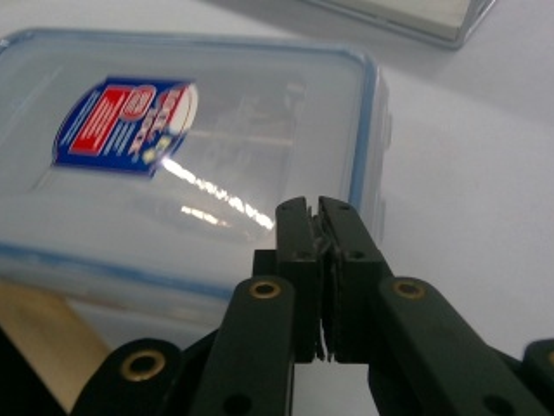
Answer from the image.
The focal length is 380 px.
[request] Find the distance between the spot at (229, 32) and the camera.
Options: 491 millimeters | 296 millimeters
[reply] 296 millimeters
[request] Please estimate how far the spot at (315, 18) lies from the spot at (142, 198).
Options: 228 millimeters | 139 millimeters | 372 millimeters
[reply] 228 millimeters
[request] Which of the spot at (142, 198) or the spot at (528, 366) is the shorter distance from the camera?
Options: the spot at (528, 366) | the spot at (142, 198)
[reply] the spot at (528, 366)
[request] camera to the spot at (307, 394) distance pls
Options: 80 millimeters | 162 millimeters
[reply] 162 millimeters
